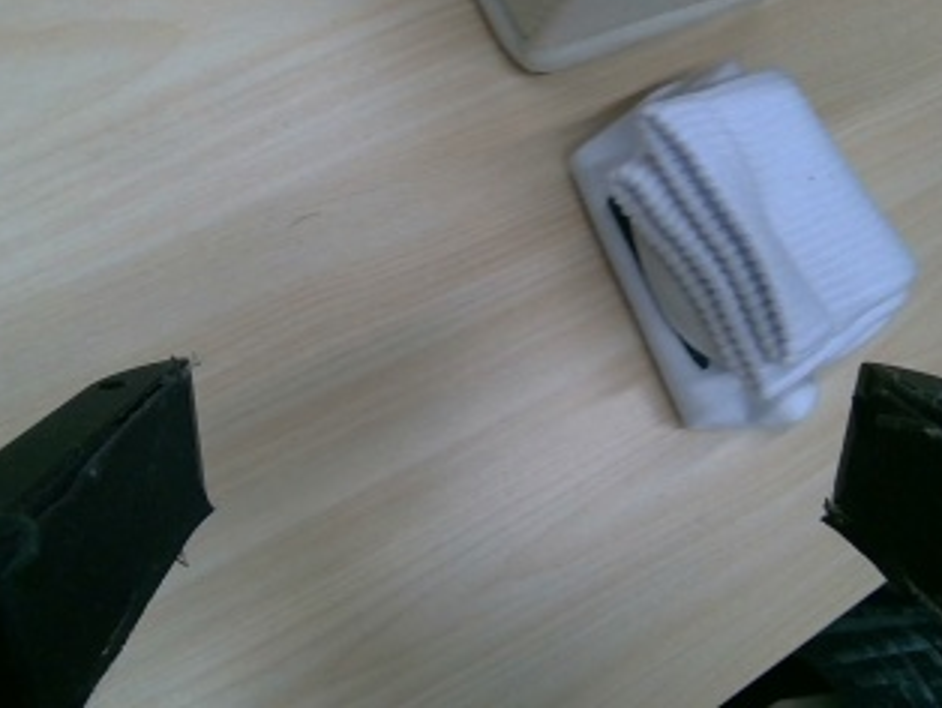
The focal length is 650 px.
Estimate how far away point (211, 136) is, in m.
0.17
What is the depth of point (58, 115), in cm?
16.3
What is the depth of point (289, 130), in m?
0.18
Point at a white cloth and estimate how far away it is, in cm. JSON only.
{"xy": [769, 277], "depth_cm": 15.3}
